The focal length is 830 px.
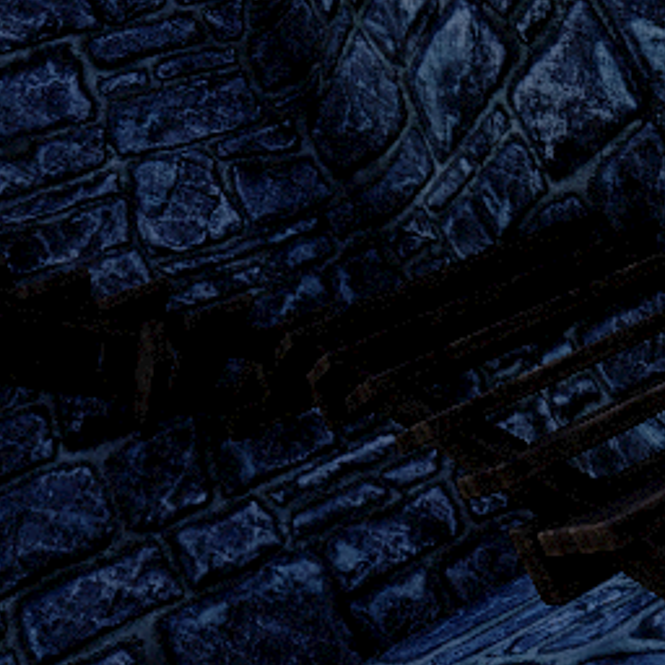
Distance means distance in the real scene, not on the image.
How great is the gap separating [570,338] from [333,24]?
2.86 meters

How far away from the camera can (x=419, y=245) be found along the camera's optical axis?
609 cm

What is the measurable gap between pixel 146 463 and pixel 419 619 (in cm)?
202

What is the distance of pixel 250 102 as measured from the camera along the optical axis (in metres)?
6.59

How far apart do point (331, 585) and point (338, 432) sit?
0.96 meters

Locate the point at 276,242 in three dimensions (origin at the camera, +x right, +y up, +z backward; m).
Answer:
(-0.43, 0.72, -6.31)

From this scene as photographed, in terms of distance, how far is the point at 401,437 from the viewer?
289 cm

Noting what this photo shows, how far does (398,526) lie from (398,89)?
2.93 m

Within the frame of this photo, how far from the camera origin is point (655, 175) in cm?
376

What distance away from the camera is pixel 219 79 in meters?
6.58

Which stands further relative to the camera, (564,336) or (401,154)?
(401,154)

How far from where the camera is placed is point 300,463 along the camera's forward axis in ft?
19.4

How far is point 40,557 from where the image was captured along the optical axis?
5.39m

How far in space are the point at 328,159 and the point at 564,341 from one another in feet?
8.21

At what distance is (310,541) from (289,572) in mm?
231

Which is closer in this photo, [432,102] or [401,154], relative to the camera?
[432,102]

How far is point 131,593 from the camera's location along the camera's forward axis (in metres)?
5.46

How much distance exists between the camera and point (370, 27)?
547 centimetres

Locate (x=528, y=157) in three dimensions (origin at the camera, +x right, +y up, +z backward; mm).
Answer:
(1064, 981, -4515)

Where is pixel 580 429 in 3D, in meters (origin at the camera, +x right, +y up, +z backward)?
(0.66, -0.24, -2.39)
